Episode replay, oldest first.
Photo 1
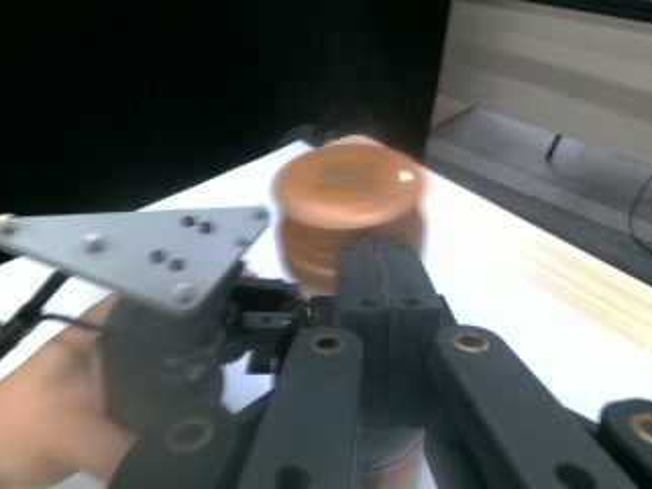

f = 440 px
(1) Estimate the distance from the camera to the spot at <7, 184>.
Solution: About 32.6 in from the camera.
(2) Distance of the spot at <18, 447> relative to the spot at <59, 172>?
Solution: About 32.3 in.
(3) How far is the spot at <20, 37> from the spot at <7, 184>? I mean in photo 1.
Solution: I get 10.5 in.
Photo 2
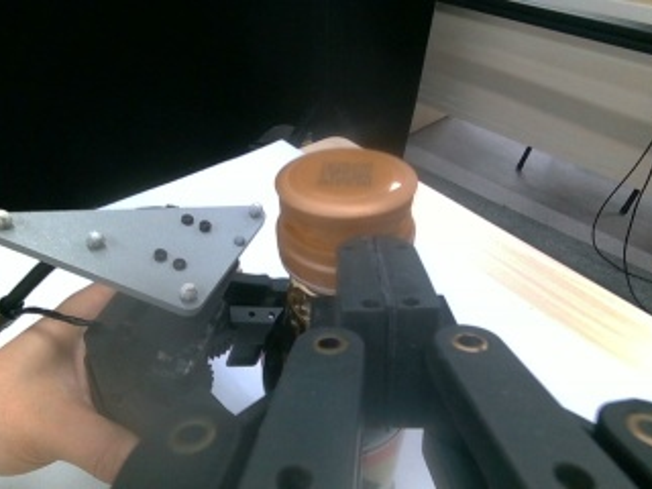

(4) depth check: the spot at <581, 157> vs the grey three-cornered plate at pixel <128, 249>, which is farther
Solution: The spot at <581, 157>, by depth.
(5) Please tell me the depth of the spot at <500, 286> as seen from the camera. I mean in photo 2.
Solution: Looks like 16.5 in.
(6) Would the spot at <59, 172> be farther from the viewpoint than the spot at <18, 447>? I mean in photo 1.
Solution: Yes.
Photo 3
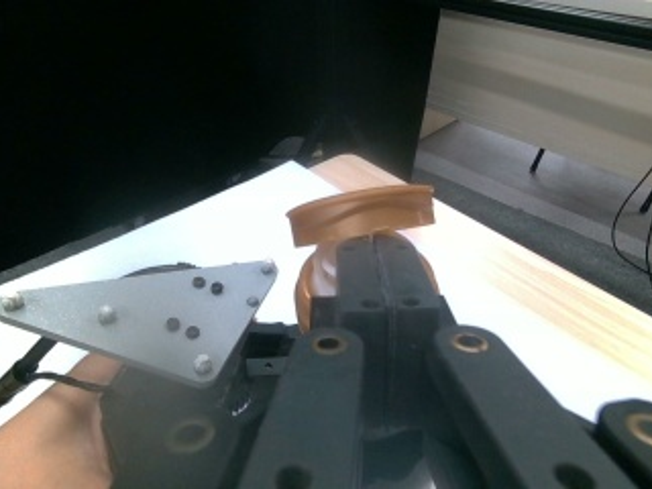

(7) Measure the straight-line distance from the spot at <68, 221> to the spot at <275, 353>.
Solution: Best guess: 35.0 in.
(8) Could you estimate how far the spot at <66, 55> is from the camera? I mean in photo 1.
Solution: Close to 30.2 in.
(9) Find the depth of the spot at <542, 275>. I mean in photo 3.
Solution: Depth: 18.2 in.
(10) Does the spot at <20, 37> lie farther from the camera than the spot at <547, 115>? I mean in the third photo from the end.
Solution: No.
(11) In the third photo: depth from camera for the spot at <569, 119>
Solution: Somewhere near 52.4 in.
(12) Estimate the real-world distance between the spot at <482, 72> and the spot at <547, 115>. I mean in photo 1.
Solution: That's roughly 10.4 in.
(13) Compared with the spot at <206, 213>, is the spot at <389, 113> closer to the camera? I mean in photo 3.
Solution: No.
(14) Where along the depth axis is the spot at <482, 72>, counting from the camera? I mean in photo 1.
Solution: Somewhere near 59.2 in.
